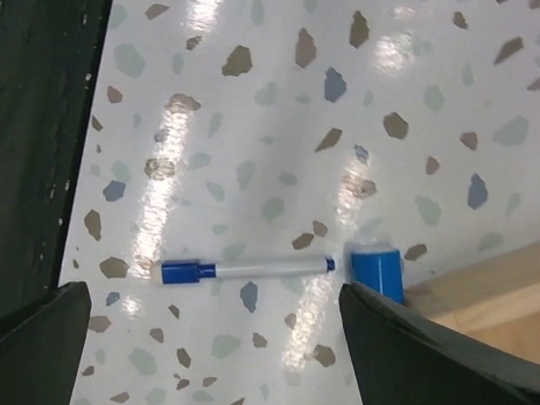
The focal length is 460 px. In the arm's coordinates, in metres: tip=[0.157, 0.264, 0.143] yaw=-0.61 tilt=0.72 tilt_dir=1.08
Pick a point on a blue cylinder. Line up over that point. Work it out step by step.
Blue cylinder: pixel (377, 265)
Where the gripper would land: (238, 231)
Gap right in the picture: about 0.078 m
Gap up in the picture: about -0.014 m
Picture right, in the arm's axes = (cos(yaw), sin(yaw)) = (cos(-0.61), sin(-0.61)) = (0.820, -0.573)
Picture up, in the arm's axes = (-sin(yaw), cos(yaw)) = (0.573, 0.820)
Move = gap right * picture right + gap up * picture up = 0.078 * (0.820, -0.573) + (-0.014) * (0.573, 0.820) = (0.056, -0.056) m
New position = tip + move = (0.157, 0.264) + (0.056, -0.056) = (0.213, 0.208) m
Distance to move = sqrt(0.056^2 + (-0.056)^2) = 0.079 m
Already lined up (within 0.02 m)? 0.079 >= 0.02, so no
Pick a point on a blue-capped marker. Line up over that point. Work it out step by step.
Blue-capped marker: pixel (169, 272)
Where the gripper would land: (238, 231)
Gap right in the picture: about -0.041 m
Gap up in the picture: about -0.025 m
Picture right, in the arm's axes = (cos(yaw), sin(yaw)) = (cos(-0.61), sin(-0.61)) = (0.820, -0.573)
Picture up, in the arm's axes = (-sin(yaw), cos(yaw)) = (0.573, 0.820)
Move = gap right * picture right + gap up * picture up = -0.041 * (0.820, -0.573) + (-0.025) * (0.573, 0.820) = (-0.048, 0.003) m
New position = tip + move = (0.157, 0.264) + (-0.048, 0.003) = (0.109, 0.267) m
Distance to move = sqrt((-0.048)^2 + 0.003^2) = 0.048 m
Already lined up (within 0.02 m)? 0.048 >= 0.02, so no
